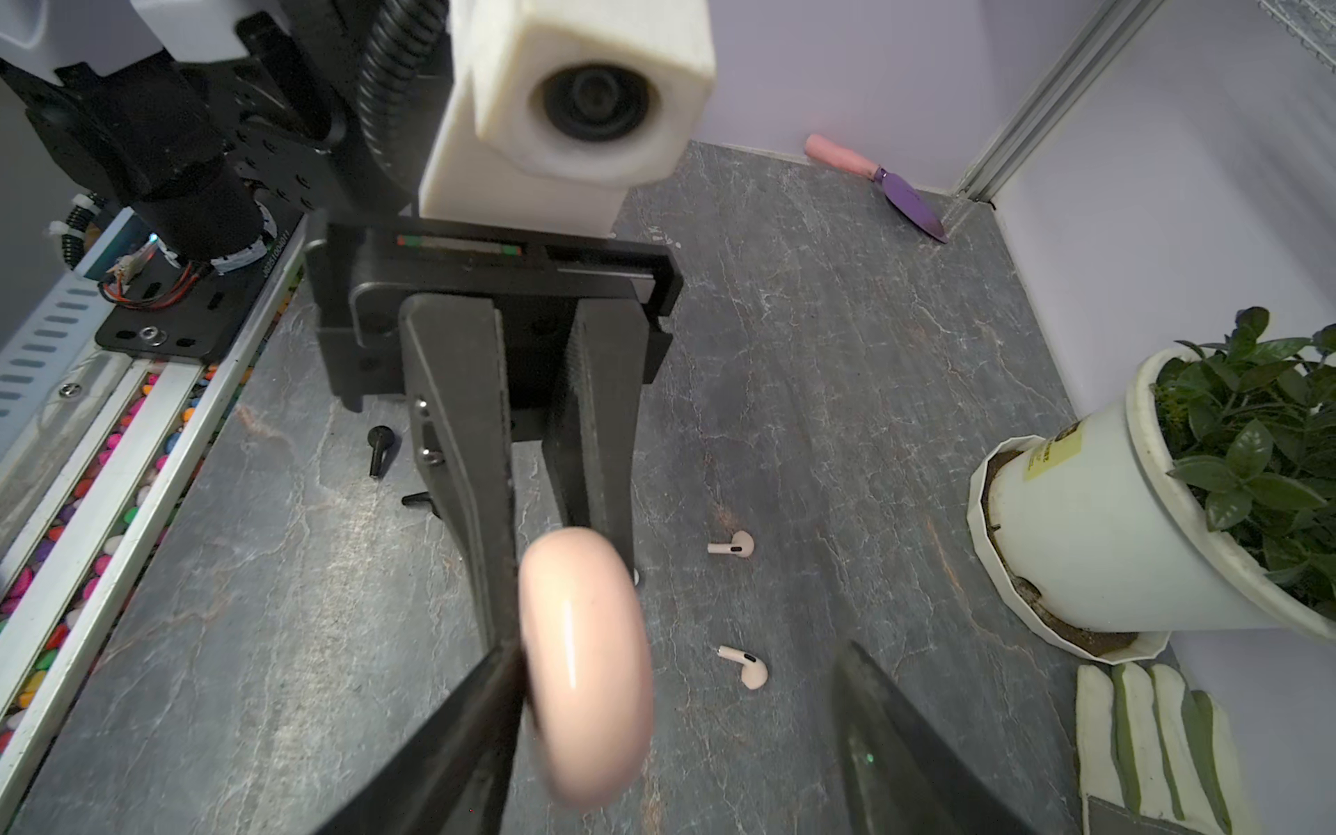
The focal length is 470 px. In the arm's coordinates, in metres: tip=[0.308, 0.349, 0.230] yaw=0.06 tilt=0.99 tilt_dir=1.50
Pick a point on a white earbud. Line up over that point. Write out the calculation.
White earbud: at (753, 668)
Where the gripper would land: (597, 678)
Error right in the picture: about 0.096 m
Error up in the picture: about 0.005 m
Picture right, in the arm's axes = (cos(yaw), sin(yaw)) = (cos(0.06), sin(0.06)) = (0.998, 0.060)
Picture up, in the arm's axes = (-sin(yaw), cos(yaw)) = (-0.060, 0.998)
Move = error right * picture right + error up * picture up = 0.096 * (0.998, 0.060) + 0.005 * (-0.060, 0.998) = (0.096, 0.011) m
Goal = tip + move = (0.308, 0.349) + (0.096, 0.011) = (0.404, 0.360) m
Distance to move = sqrt(0.096^2 + 0.011^2) = 0.097 m
Lined up before moving (within 0.02 m)? 0.097 >= 0.02, so no
